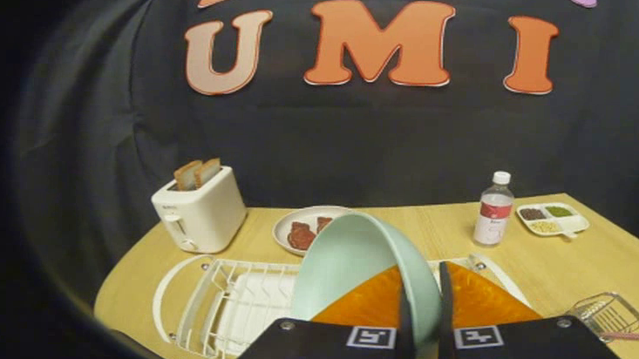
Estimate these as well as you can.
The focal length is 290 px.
the food dish at <302, 230> distance to camera: 0.600 m
the surface at <617, 92> distance to camera: 0.456 m
the table at <594, 259> distance to camera: 0.337 m
the rack at <236, 298> distance to camera: 0.425 m
the surface at <570, 79> distance to camera: 0.498 m
the surface at <379, 89> distance to camera: 0.627 m
distance from camera to the surface at <533, 109>: 0.564 m
the surface at <559, 209> depth estimate: 0.511 m
